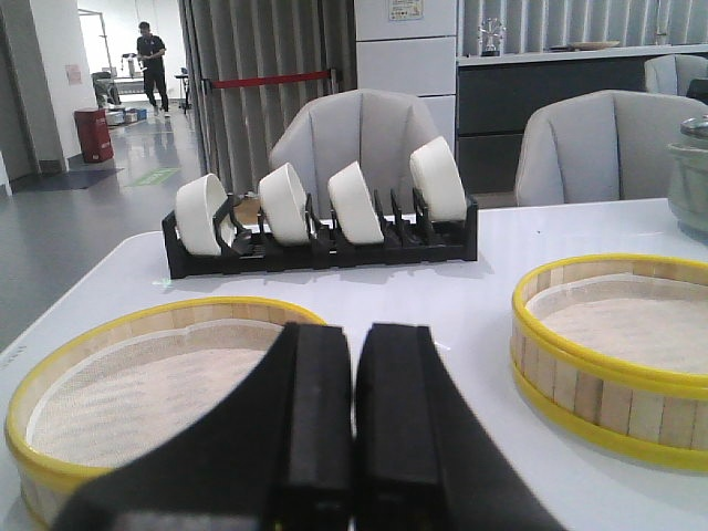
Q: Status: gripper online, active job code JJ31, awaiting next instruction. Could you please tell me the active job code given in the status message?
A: The job code is JJ31.
Q: Tell me if the bowl rack at (322,250) is nearer to the camera than 300 mm. Reply YES or NO.
A: NO
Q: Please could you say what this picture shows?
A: It shows a gripper's view of a white table with two yellow-rimmed round containers and a black rack of white dishes, in a room with light chairs and grey curtains.
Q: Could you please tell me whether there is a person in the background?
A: Yes, a person in dark clothing is visible in the background at the upper left.
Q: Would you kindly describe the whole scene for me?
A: A white table holds two round, shallow containers with yellow rims and a black rack with four white cups or bowls tilted in it. Dark gripper fingers reach in from the bottom edge. Behind the table are light upholstered chairs, grey curtains, cabinets and a hallway where a person can be seen.
Q: Please determine how far apart point (417,407) and the bowl rack at (322,250) are. Measure in millimetres.
A: ~627 mm
